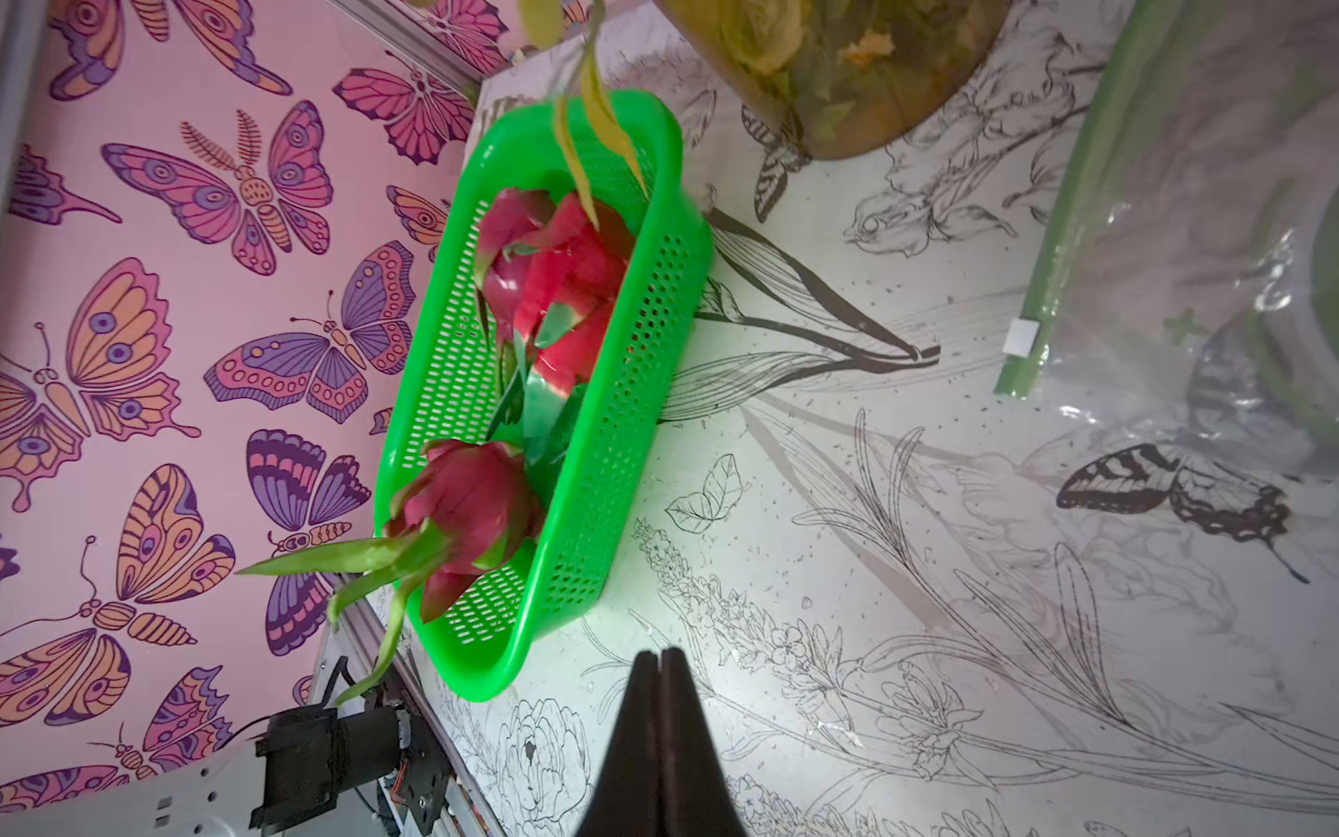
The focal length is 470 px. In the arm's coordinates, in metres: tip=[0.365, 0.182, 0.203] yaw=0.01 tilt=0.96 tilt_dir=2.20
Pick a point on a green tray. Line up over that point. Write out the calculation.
Green tray: at (541, 591)
Going straight down, the gripper lands at: (904, 604)
Gap right in the picture ≈ -0.170 m
Gap up in the picture ≈ 0.002 m
Picture right, in the arm's axes = (cos(yaw), sin(yaw)) = (cos(0.01), sin(0.01)) = (1.000, 0.010)
Picture up, in the arm's axes = (-sin(yaw), cos(yaw)) = (-0.010, 1.000)
Move = gap right × picture right + gap up × picture up = -0.170 × (1.000, 0.010) + 0.002 × (-0.010, 1.000) = (-0.170, 0.000) m
New position = tip + move = (0.365, 0.182) + (-0.170, 0.000) = (0.195, 0.182) m
Length of the move = √((-0.170)² + 0.000²) = 0.170 m
Lined up before the move (within 0.02 m)? 0.170 ≥ 0.02, so no
